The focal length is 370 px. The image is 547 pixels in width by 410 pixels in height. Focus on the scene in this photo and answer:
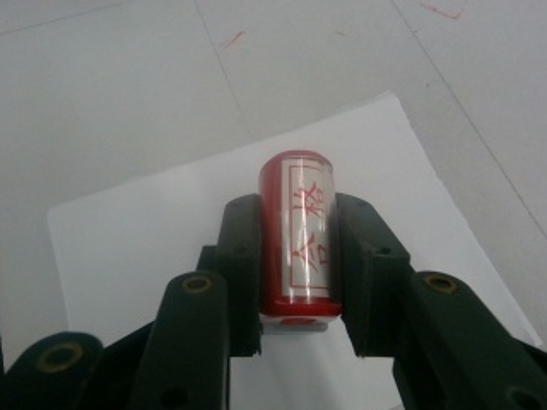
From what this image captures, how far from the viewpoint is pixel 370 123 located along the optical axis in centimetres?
15.6

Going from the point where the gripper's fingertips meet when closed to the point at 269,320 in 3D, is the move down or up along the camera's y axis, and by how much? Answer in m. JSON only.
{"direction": "down", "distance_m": 0.021}

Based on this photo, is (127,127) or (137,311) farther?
(127,127)

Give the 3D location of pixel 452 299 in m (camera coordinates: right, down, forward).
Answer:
(0.032, 0.017, 0.067)

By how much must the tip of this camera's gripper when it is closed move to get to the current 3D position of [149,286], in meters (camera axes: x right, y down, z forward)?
(-0.050, 0.023, 0.019)

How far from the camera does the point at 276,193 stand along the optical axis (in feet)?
0.317

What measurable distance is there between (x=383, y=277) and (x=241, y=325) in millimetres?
31

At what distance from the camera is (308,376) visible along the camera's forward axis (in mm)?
123

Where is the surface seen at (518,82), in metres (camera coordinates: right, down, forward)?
(0.110, -0.055, 0.169)

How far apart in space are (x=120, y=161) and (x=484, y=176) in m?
0.148

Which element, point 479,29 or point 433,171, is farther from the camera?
point 479,29

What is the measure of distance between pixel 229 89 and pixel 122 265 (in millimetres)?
87

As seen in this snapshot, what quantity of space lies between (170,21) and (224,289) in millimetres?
154

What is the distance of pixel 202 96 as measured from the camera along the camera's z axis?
0.530 feet

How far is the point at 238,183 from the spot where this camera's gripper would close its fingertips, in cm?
4.1

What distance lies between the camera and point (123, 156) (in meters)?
0.150

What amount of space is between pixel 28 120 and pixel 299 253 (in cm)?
13.6

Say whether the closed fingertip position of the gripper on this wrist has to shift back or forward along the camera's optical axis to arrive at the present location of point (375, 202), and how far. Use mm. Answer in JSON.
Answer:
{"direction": "forward", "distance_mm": 32}

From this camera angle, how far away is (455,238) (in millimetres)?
140

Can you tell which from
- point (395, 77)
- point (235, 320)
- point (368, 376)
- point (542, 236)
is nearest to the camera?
point (235, 320)

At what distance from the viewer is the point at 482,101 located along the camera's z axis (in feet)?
0.541

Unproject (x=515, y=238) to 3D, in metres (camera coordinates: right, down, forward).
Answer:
(0.092, 0.013, 0.144)

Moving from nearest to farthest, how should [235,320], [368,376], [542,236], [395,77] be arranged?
1. [235,320]
2. [368,376]
3. [542,236]
4. [395,77]

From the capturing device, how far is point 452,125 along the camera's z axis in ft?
0.526

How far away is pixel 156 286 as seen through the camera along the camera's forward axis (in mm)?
132

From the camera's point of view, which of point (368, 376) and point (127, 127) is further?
point (127, 127)

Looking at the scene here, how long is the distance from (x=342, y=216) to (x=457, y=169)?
0.085m
